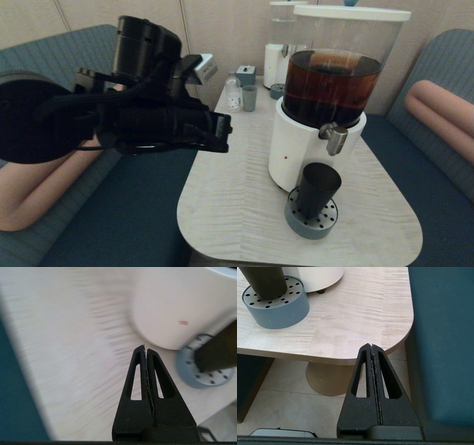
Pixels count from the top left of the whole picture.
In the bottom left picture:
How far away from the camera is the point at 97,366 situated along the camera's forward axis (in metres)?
0.38

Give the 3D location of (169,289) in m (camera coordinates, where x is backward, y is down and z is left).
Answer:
(-0.246, -0.102, -0.079)

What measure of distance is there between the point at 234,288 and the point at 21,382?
420mm

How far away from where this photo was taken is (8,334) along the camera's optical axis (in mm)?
391

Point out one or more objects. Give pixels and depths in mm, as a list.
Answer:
- cup (230, 345): 247 mm

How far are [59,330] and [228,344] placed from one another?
1.168 ft

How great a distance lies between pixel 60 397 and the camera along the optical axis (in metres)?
0.35

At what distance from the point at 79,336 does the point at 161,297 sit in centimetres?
21.8

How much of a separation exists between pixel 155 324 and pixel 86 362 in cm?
17.7

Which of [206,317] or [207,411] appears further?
[207,411]

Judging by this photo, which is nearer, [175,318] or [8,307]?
[175,318]

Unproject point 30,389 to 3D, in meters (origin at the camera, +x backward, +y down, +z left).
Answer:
(-0.357, 0.072, 0.188)

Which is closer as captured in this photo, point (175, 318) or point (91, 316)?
point (175, 318)

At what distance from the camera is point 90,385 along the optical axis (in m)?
0.36

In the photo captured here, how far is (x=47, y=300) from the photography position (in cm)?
42.5

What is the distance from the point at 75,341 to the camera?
1.293 feet

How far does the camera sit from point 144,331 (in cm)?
38.1

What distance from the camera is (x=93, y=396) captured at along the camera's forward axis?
35.4cm
